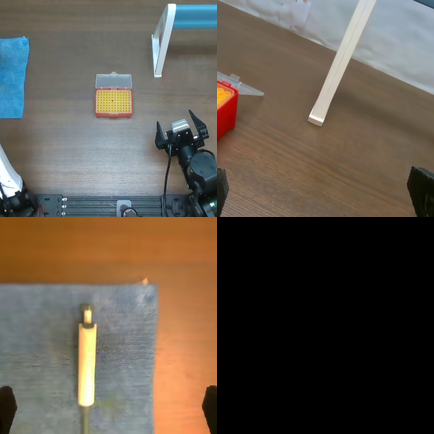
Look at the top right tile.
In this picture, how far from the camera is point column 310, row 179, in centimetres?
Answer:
I'd say 25.0 centimetres.
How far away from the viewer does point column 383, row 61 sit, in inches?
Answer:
23.1 inches from the camera.
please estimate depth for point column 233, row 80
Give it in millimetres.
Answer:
327 millimetres from the camera.
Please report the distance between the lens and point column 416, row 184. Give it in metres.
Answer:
The camera is 0.093 metres from point column 416, row 184.
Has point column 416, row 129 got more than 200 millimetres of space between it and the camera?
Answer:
yes
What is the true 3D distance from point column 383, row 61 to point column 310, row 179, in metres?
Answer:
Looks like 0.447 metres.
